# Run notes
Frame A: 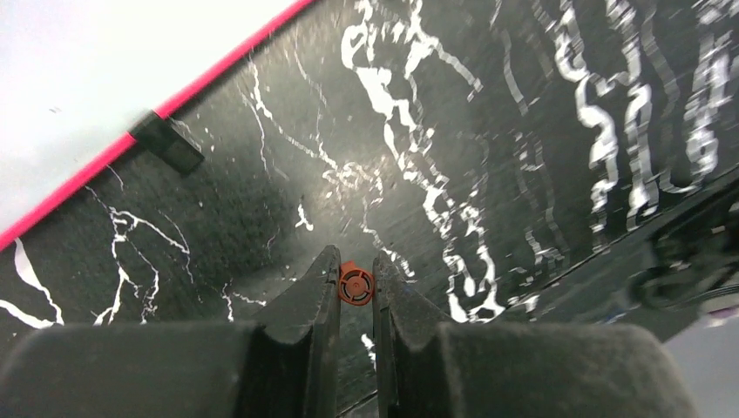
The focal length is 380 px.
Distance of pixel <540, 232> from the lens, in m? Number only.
0.273
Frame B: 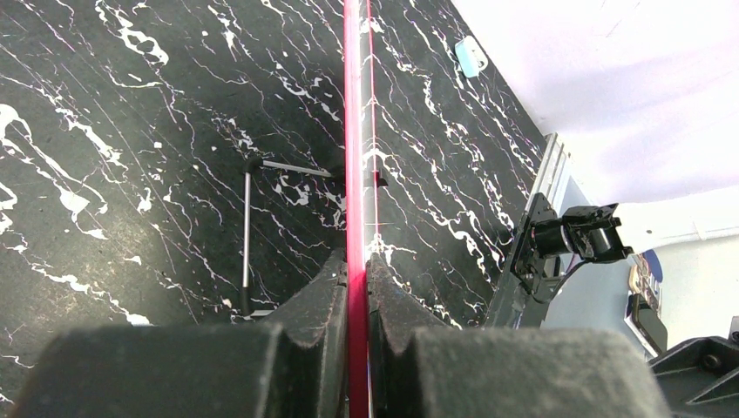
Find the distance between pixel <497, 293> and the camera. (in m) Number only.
0.576
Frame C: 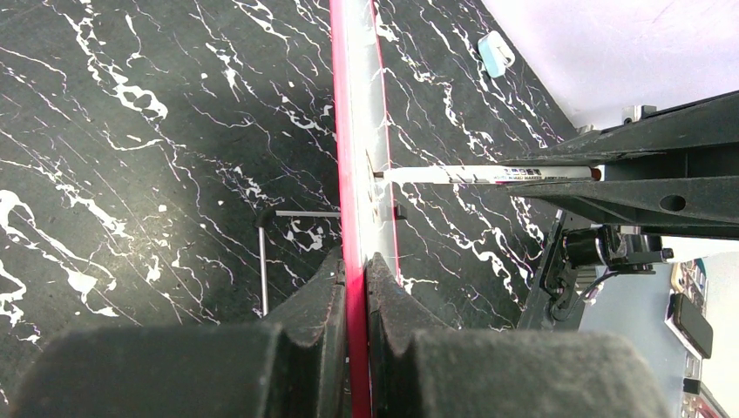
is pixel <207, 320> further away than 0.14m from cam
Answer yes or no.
yes
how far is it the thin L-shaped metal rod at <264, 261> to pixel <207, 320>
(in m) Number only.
0.071
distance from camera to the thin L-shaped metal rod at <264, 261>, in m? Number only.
0.359
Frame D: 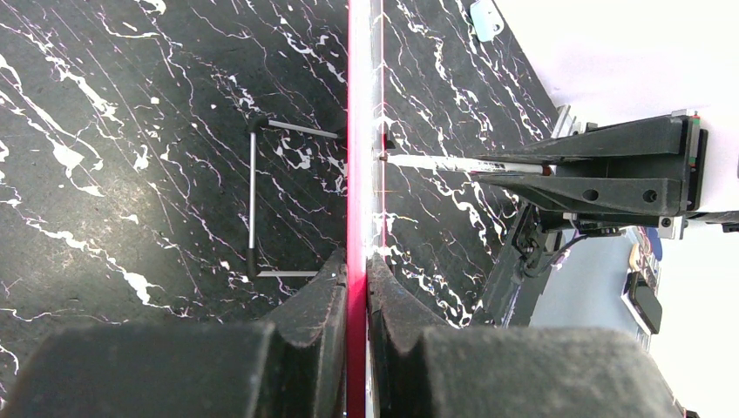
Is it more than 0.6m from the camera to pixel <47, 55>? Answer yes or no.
no
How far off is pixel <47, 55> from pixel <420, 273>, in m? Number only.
0.413
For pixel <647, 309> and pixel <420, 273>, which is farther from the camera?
pixel <647, 309>
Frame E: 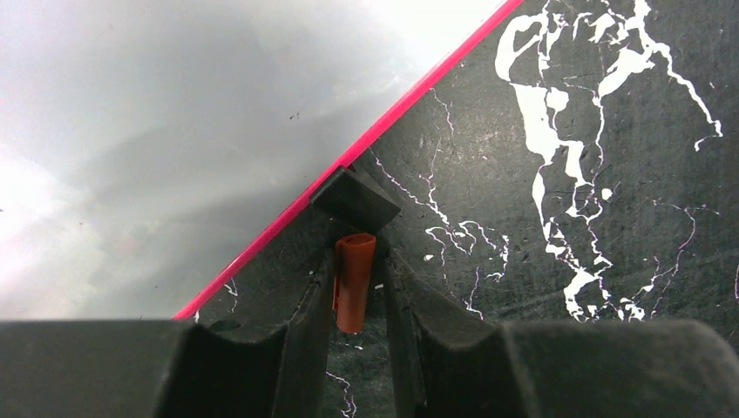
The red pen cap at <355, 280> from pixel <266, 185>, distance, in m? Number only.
0.048
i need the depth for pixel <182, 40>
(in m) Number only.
0.118
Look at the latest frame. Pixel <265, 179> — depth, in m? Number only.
0.136
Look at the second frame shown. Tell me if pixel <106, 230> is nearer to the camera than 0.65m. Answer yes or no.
yes
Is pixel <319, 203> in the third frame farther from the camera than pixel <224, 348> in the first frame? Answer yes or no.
yes
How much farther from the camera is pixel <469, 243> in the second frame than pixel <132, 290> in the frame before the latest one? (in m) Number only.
0.275
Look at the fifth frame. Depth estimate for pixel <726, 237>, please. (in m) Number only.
0.151
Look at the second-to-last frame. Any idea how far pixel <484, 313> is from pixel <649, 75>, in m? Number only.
0.535
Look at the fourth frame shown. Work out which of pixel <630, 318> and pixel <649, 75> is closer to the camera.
pixel <649, 75>
